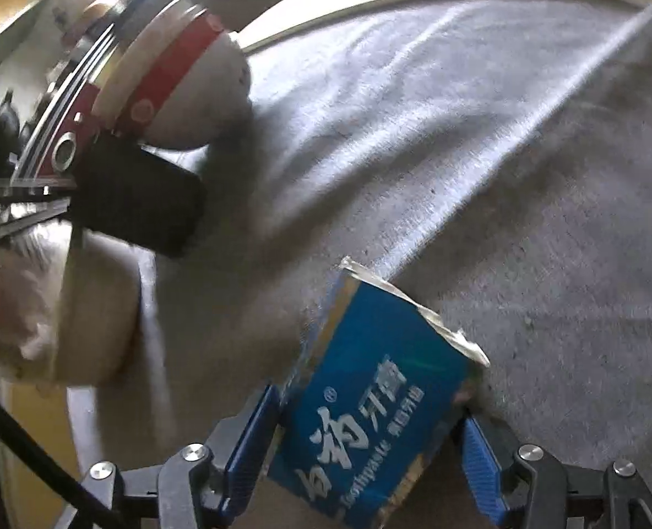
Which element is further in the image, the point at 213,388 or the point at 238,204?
the point at 238,204

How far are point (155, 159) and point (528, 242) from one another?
0.23 m

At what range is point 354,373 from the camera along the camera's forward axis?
0.315 feet

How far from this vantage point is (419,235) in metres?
0.14

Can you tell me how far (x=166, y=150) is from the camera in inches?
8.67

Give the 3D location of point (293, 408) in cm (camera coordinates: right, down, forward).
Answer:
(-1.1, 4.6, 10.2)

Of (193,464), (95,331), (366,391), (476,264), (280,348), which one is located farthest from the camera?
(95,331)

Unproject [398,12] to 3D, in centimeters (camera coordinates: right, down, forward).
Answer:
(4.8, -19.5, 20.1)

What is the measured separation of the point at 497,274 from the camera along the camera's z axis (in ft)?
0.39

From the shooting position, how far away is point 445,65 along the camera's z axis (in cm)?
16.3

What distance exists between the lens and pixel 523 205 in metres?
0.12

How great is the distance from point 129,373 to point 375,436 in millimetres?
245

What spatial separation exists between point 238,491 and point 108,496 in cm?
3.2

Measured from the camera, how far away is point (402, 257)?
14.3 centimetres

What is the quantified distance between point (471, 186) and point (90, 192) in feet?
0.73

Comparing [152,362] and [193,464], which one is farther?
[152,362]

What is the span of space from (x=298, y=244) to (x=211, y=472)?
0.12 meters

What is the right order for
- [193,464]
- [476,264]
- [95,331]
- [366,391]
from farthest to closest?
[95,331] > [476,264] > [366,391] > [193,464]

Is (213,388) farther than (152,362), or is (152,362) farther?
(152,362)

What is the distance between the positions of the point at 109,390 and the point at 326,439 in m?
0.28

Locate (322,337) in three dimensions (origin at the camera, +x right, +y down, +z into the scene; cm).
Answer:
(-0.1, 2.3, 10.4)

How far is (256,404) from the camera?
95mm

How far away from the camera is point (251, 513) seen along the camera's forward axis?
5.74 inches
